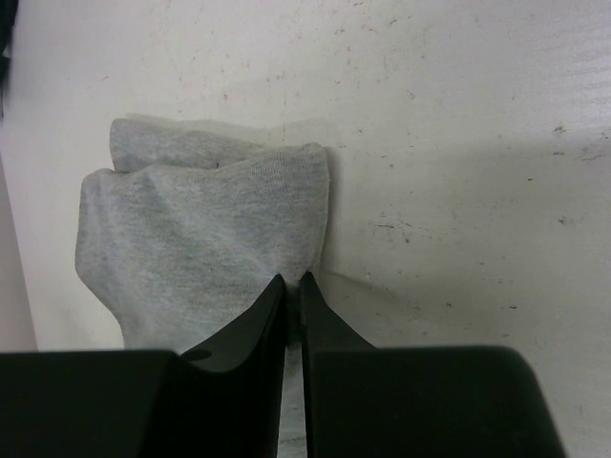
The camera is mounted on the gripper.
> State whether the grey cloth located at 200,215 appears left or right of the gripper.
left
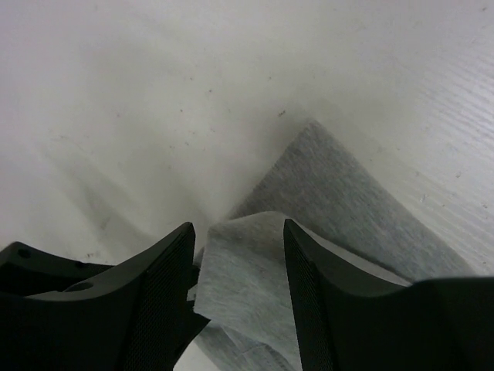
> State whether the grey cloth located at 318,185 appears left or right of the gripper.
right
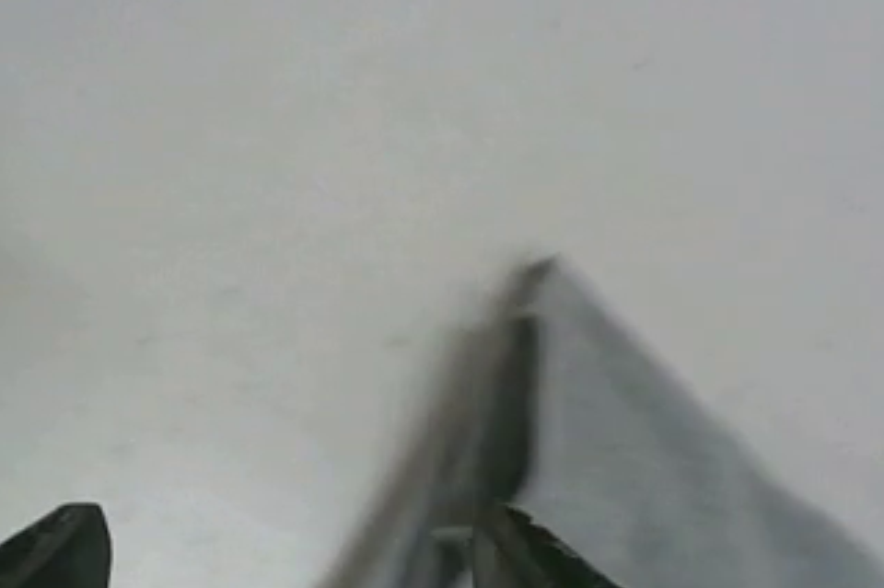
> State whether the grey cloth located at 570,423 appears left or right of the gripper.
right
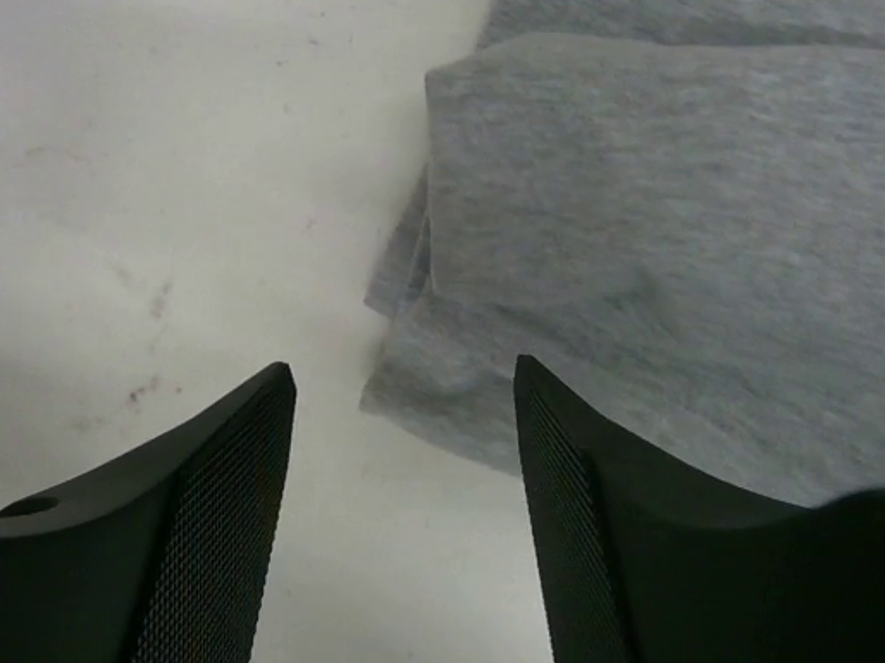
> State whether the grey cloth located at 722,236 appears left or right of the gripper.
right
